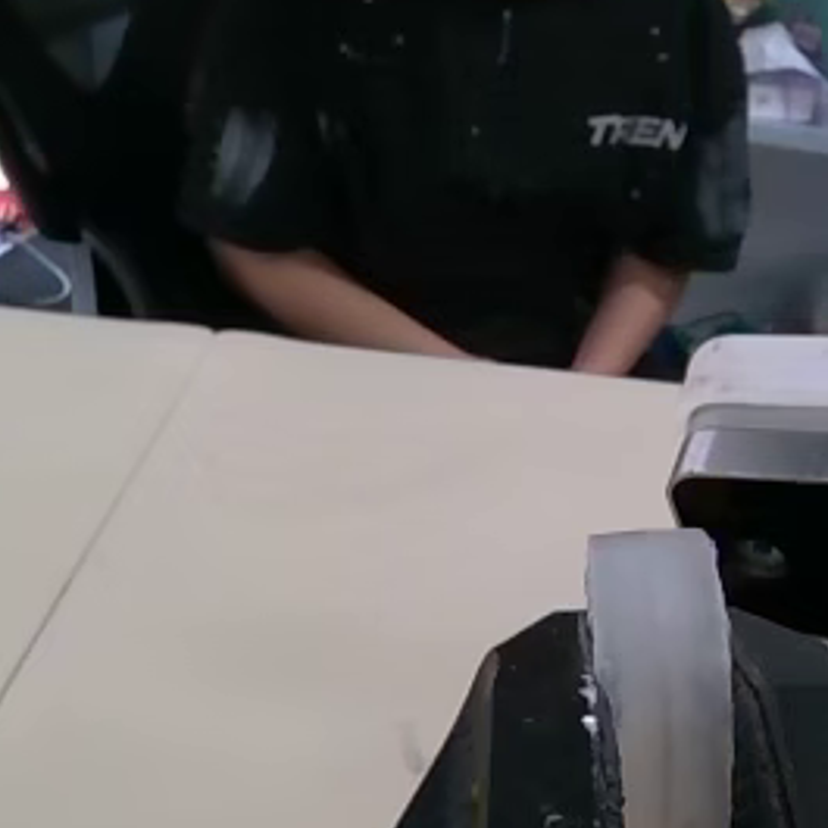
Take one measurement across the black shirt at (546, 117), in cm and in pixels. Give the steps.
Real size ~ 44.8 cm
Edge pixels: (208, 59), (744, 151)
Size in the image = sqrt((744 - 208)**2 + (151 - 59)**2) = 544 px
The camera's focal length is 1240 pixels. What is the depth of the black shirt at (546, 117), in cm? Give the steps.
Depth = focal length * real size / size in the image = 1240 * 44.8 / 544 = 102.1 cm
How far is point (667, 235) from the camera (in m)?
1.05
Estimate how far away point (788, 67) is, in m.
1.44
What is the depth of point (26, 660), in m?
0.45
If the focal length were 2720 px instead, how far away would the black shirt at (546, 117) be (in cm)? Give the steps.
Depth = focal length * real size / size in the image = 2720 * 44.8 / 544 = 224.0 cm
